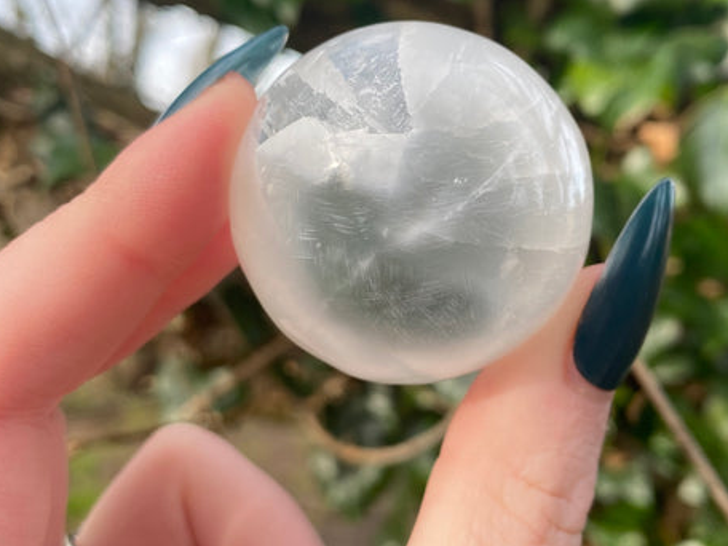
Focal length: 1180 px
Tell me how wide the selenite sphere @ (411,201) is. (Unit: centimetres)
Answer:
3.9 centimetres
